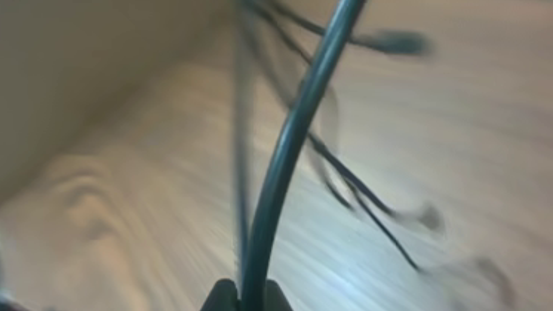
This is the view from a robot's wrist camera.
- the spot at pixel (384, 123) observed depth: 62.2 centimeters
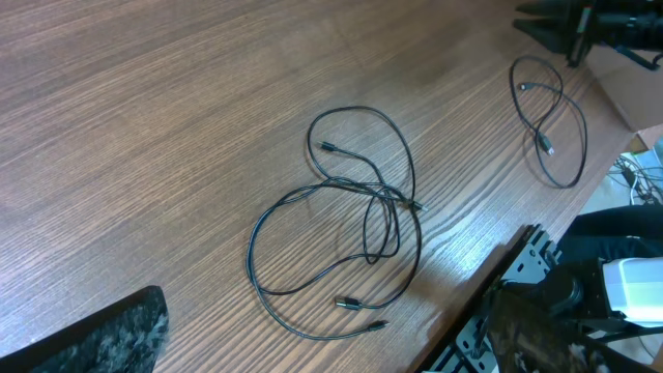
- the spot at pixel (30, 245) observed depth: 31.4 centimeters
